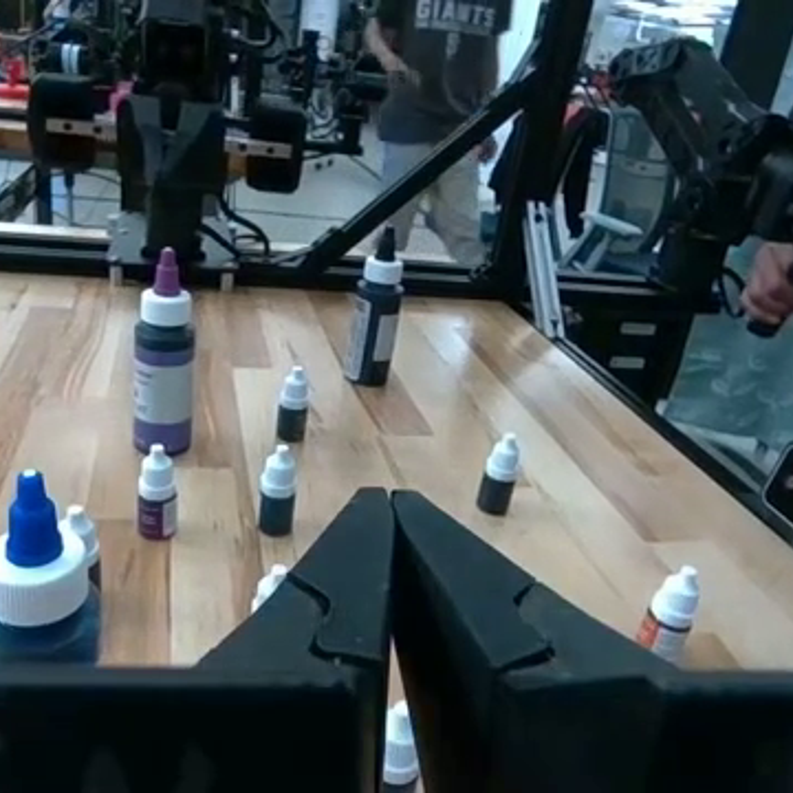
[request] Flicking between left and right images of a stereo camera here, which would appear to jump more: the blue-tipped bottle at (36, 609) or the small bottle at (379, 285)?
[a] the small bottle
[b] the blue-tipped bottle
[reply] b
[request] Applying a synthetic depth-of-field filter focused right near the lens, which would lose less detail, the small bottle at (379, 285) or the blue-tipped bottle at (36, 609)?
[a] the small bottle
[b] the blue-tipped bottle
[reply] b
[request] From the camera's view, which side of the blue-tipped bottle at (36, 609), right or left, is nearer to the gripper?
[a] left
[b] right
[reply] b
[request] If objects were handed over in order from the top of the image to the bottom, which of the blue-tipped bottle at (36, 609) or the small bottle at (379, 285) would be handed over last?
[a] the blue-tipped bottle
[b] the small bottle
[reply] a
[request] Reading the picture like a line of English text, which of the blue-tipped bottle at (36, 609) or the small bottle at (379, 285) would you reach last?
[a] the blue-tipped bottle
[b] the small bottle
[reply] b
